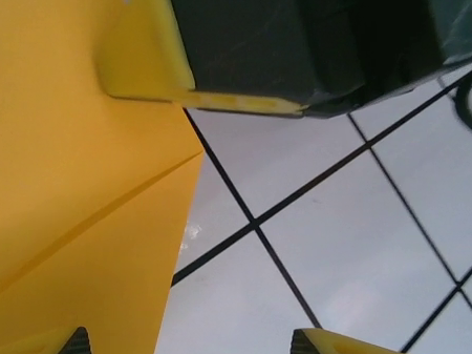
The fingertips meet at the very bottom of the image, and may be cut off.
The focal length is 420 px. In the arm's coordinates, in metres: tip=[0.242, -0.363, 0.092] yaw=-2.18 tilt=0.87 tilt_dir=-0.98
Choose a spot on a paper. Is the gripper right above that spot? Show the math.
Paper: pixel (9, 130)
Going straight down, the gripper lands at: (131, 344)
Offset right in the image ≈ -0.046 m
Offset up in the image ≈ 0.063 m
Image right, in the arm's axes = (cos(yaw), sin(yaw)) = (cos(-2.18), sin(-2.18)) = (-0.572, -0.820)
Image up, in the arm's axes = (-sin(yaw), cos(yaw)) = (0.820, -0.572)
Move = offset right * image right + offset up * image up = -0.046 * (-0.572, -0.820) + 0.063 * (0.820, -0.572) = (0.078, 0.002) m
New position = tip + move = (0.242, -0.363) + (0.078, 0.002) = (0.320, -0.361) m
Length of the move = sqrt(0.078^2 + 0.002^2) = 0.078 m
Lined up (within 0.02 m)? 0.078 >= 0.02, so no
